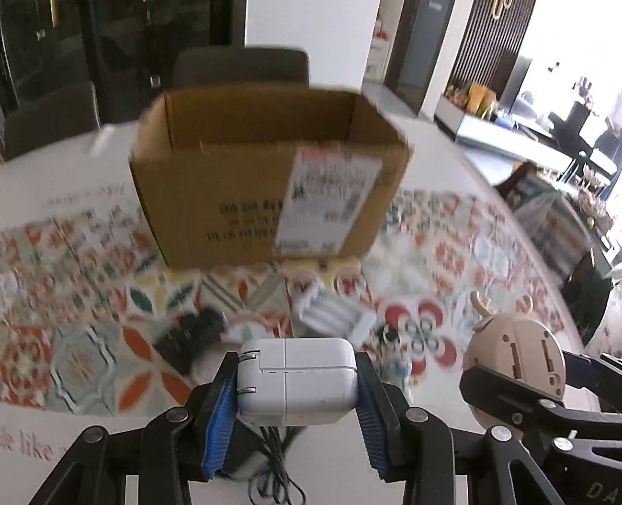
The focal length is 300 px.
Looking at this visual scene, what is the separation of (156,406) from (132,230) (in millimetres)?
229

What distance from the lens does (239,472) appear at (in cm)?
18.7

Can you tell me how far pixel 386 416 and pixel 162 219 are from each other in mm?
229

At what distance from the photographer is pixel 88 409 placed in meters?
0.192

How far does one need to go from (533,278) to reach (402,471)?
47.8 cm

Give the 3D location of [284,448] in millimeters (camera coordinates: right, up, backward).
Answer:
(-20, -154, -195)

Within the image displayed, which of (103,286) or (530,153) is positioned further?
(530,153)

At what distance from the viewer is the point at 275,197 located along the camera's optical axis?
0.242 m

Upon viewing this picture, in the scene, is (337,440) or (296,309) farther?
(296,309)

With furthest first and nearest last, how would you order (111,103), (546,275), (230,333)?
(111,103), (546,275), (230,333)

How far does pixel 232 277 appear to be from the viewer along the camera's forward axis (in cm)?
31.1

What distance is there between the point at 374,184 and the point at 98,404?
333 mm

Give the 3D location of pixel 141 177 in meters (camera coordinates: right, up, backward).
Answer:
(-0.126, 0.060, -0.191)

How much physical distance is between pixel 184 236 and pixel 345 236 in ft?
0.529

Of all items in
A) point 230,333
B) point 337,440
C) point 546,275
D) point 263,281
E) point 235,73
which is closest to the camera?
point 337,440

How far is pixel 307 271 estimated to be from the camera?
0.328 meters

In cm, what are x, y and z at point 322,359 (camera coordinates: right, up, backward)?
(0.4, -3.8, -10.0)

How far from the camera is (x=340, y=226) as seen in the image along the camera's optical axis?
0.955ft

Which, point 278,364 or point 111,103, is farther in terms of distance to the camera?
point 111,103

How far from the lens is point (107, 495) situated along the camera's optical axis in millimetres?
40

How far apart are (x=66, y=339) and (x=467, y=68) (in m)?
2.975

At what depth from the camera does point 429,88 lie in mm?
2352

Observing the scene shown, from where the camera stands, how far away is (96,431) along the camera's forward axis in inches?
2.23
